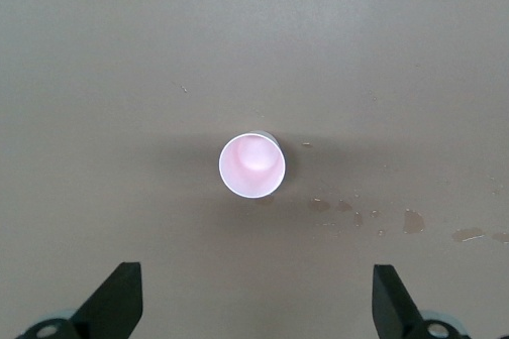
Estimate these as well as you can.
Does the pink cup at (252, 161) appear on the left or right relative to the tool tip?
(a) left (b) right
a

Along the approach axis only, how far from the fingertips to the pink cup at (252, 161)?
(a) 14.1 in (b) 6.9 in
a

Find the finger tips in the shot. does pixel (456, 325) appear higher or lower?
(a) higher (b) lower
b

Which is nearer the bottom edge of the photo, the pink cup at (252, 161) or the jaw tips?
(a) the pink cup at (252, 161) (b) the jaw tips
b

